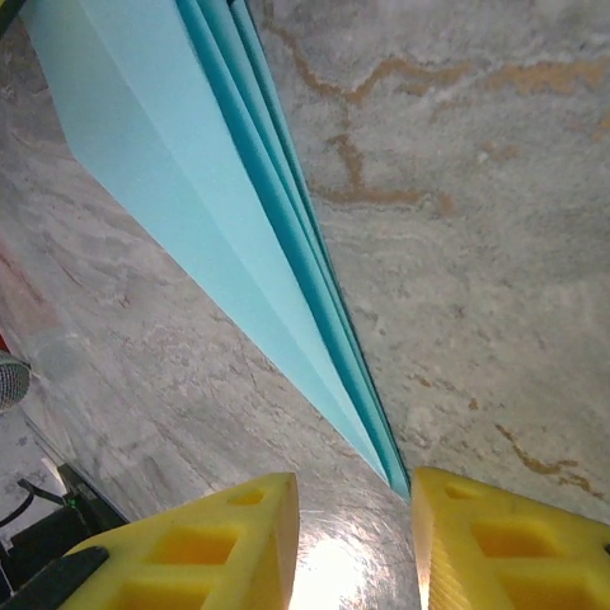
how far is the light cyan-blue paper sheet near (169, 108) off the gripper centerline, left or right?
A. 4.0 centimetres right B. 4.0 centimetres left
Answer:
B. 4.0 centimetres left
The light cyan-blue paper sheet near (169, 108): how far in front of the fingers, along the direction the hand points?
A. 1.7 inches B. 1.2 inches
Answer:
A. 1.7 inches
